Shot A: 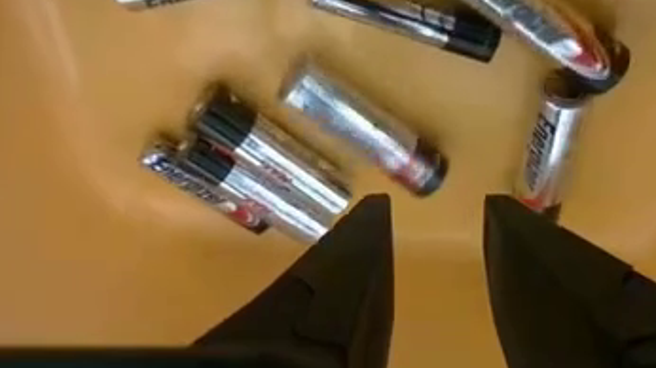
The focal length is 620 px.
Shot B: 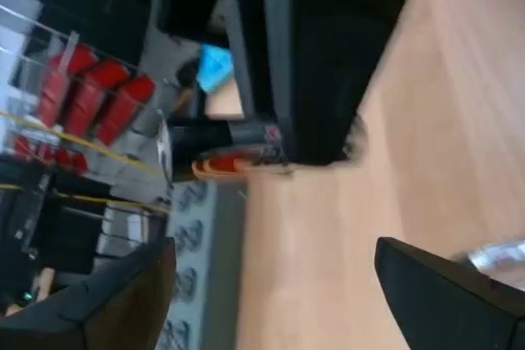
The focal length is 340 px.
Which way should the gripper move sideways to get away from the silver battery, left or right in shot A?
right

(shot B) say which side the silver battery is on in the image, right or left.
right

